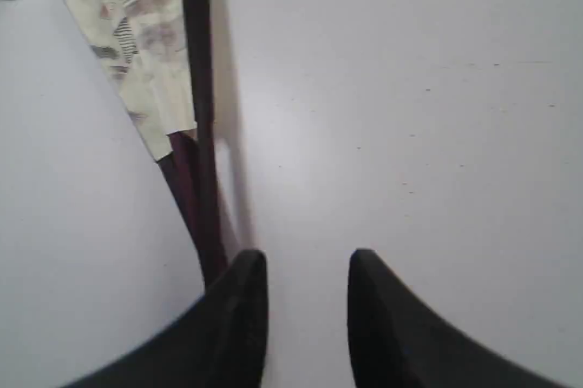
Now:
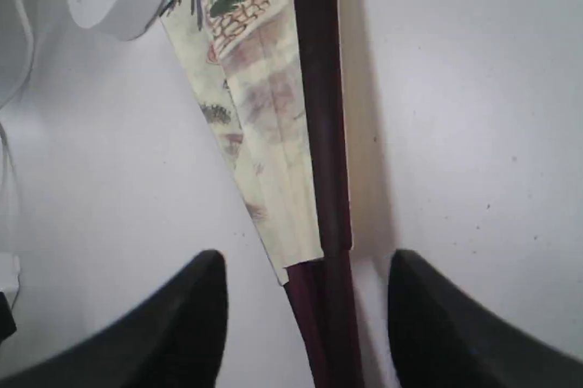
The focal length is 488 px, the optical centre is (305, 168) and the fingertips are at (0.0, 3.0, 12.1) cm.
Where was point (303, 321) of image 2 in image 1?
[178, 176]
